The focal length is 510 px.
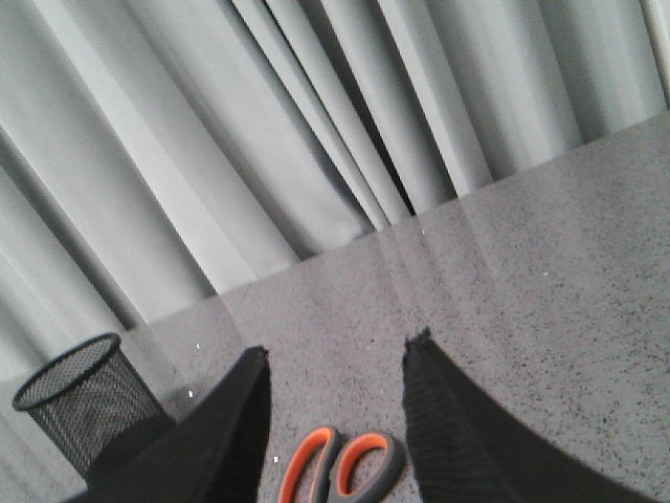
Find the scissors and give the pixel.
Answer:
(345,473)

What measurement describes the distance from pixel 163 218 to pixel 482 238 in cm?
44.6

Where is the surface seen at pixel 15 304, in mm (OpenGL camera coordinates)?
(-482, -95, -770)

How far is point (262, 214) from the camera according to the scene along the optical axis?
694 millimetres

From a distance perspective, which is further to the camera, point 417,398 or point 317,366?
point 317,366

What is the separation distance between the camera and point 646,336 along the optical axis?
305 millimetres

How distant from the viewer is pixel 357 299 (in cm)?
52.1

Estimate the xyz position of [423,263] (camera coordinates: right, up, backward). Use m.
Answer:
(0.086, -0.023, -0.525)

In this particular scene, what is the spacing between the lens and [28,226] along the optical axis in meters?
0.700

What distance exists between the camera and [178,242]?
0.735 meters

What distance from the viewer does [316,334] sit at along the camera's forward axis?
0.491 metres

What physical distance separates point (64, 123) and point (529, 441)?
2.352 feet

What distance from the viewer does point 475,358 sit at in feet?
1.165

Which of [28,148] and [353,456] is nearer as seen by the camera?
[353,456]

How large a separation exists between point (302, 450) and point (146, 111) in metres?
0.458

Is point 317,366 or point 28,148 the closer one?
point 317,366

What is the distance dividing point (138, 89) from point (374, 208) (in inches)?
12.75

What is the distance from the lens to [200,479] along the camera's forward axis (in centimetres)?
6.5
